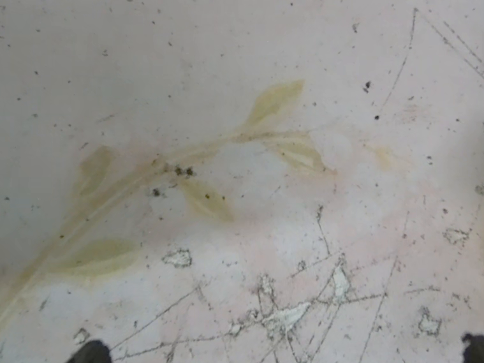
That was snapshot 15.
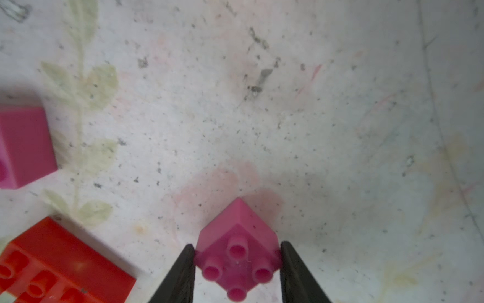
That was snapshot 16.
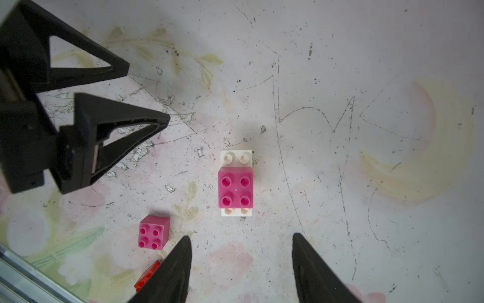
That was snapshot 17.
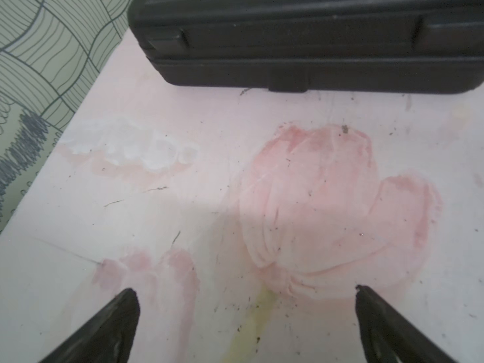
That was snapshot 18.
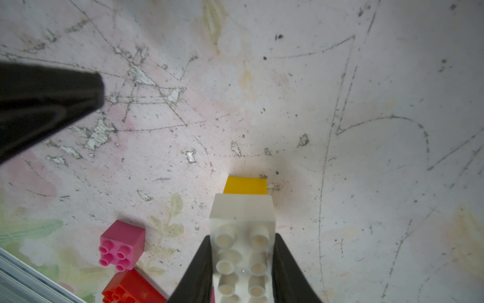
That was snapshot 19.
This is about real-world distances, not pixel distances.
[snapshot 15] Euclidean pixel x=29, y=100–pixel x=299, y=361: 14 cm
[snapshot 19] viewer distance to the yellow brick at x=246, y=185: 13 cm
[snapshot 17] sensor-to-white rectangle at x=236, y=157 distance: 17 cm
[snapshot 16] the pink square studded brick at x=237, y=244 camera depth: 8 cm
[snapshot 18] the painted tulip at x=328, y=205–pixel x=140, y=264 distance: 13 cm
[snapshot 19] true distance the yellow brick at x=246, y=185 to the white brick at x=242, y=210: 5 cm
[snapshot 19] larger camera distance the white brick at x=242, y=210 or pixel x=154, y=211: pixel x=154, y=211
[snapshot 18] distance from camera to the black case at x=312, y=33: 12 cm
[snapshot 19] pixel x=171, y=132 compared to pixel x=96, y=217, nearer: pixel x=171, y=132
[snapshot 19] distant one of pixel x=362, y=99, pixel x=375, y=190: pixel x=375, y=190
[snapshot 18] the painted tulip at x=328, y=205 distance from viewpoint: 13 cm
